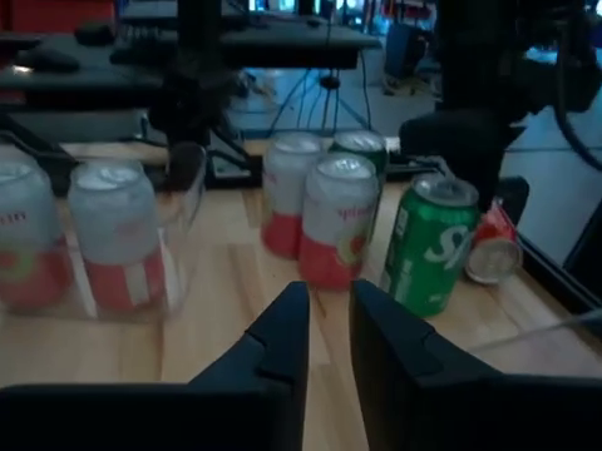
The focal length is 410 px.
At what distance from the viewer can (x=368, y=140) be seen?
1.383 ft

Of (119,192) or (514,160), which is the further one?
(514,160)

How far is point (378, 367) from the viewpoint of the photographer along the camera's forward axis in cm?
7.7

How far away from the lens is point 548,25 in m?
0.30

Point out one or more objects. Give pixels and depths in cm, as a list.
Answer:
- small cylindrical metal soda cans (119,238): 30.8 cm

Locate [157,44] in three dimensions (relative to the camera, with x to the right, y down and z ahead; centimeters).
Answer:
(-33.3, -41.9, 92.5)

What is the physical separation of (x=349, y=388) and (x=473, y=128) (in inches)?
8.31

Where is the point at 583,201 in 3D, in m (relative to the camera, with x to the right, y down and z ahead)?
(1.729, -0.149, 2.574)

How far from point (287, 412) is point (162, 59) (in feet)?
3.22

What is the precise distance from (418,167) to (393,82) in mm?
3794

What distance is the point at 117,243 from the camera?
0.31m

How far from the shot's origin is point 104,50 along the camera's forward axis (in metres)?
0.96

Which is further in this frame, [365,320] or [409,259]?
[409,259]

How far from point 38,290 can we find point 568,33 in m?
0.46

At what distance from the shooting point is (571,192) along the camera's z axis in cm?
266.6

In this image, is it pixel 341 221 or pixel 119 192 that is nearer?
pixel 119 192

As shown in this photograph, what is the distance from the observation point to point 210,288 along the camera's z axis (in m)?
0.40

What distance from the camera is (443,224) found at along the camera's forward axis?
31.1 cm
